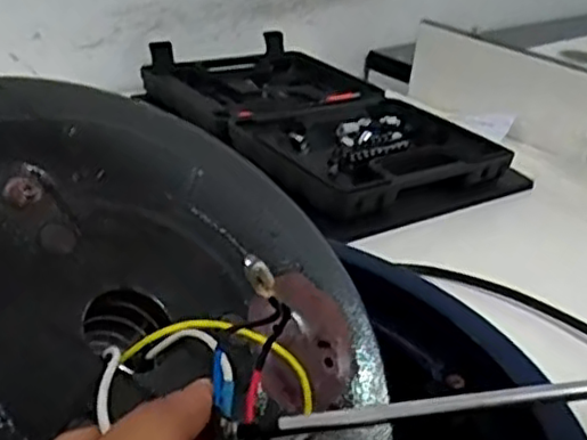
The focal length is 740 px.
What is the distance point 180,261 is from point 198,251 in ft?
0.036

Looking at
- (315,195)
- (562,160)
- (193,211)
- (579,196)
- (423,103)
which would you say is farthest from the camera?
(423,103)

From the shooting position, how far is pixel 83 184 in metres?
0.280

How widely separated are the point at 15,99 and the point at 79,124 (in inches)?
0.99

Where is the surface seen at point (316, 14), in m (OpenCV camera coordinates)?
(0.030, -0.275, 0.986)

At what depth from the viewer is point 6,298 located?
9.32 inches

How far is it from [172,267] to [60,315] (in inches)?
1.91

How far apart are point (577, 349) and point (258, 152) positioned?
290 millimetres

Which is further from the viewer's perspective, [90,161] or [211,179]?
[211,179]

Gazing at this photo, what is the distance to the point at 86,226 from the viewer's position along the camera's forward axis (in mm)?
269

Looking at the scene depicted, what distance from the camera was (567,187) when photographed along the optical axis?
68.2cm

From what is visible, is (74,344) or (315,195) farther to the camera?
(315,195)

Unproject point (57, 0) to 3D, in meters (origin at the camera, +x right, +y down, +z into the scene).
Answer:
(-0.235, -0.219, 0.739)

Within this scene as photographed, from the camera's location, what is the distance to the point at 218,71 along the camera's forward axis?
2.630 ft

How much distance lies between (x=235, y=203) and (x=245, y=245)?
0.074 feet

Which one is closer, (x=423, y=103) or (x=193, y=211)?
(x=193, y=211)

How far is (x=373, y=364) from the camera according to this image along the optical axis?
1.013ft

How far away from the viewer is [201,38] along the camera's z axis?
0.857 m

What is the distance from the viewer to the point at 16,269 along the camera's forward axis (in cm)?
24.4

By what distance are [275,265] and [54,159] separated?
0.321 ft

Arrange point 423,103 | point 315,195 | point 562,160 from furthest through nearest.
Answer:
point 423,103 > point 562,160 > point 315,195

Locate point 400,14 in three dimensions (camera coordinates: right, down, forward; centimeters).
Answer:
(15.3, -29.3, 105.1)

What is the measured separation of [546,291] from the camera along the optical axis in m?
0.724
